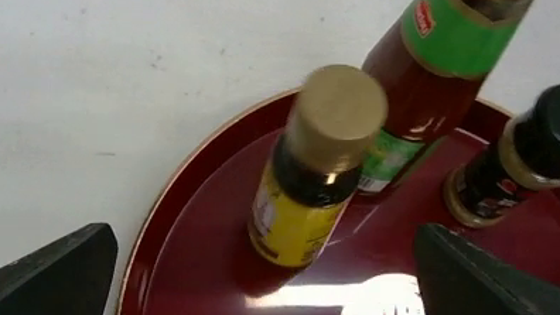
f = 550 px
Input: Is the gripper currently to the right of the dark yellow-capped bottle located at <313, 168>, so that it must move left?
A: No B: Yes
Output: A
Input: how much further does the gripper need to advance to be level with the dark yellow-capped bottle located at <313, 168>
A: 0.041 m B: 0.073 m C: 0.023 m D: 0.130 m
Output: A
